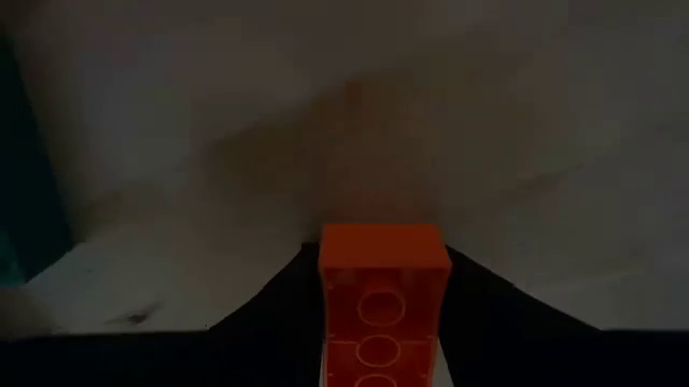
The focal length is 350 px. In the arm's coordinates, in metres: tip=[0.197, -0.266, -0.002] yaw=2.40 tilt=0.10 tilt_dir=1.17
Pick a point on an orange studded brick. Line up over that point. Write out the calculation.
Orange studded brick: at (384, 290)
Spot straight below the gripper: (379, 257)
Error right in the image ≈ -0.002 m
Error up in the image ≈ 0.009 m, ignoring height (the point only appears below the landing spot because of the viewpoint)
Image right, in the arm's axes = (cos(yaw), sin(yaw)) = (cos(2.40), sin(2.40)) = (-0.737, 0.675)
Image up, in the arm's axes = (-sin(yaw), cos(yaw)) = (-0.675, -0.737)
Move = error right · image right + error up · image up = -0.002 · (-0.737, 0.675) + 0.009 · (-0.675, -0.737) = (-0.005, -0.008) m
New position = tip + move = (0.197, -0.266) + (-0.005, -0.008) = (0.192, -0.274) m
Length of the move = √((-0.005)² + (-0.008)²) = 0.009 m
Already lined up (within 0.02 m)? 0.009 < 0.02, so yes
